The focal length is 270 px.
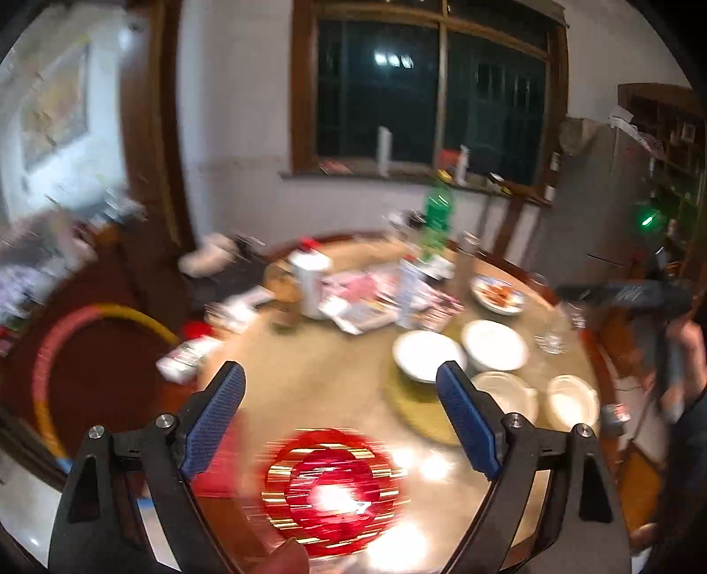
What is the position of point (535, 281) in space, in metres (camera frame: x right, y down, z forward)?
(0.722, -0.027, 0.819)

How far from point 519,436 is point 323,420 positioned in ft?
1.510

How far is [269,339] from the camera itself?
0.631m

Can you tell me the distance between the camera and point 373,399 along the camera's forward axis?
0.507 meters

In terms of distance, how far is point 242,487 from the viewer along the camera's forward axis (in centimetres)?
33.8

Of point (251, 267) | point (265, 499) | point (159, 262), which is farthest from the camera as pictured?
point (159, 262)

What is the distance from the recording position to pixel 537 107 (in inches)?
49.20

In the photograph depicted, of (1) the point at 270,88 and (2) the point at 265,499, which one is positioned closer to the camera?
(2) the point at 265,499

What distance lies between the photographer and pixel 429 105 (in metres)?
1.402

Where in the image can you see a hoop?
(66,353)

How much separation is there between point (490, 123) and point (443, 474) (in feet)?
6.523

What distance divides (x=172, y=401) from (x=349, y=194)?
1.538 metres

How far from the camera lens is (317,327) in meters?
0.671

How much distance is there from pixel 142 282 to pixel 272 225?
971 mm

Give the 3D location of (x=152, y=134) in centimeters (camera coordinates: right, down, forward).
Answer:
(-102.0, -84.2, 103.9)

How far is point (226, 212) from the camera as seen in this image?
1787mm

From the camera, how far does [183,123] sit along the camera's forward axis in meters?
1.410

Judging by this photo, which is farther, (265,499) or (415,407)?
(415,407)

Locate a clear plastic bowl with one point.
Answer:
(508, 394)
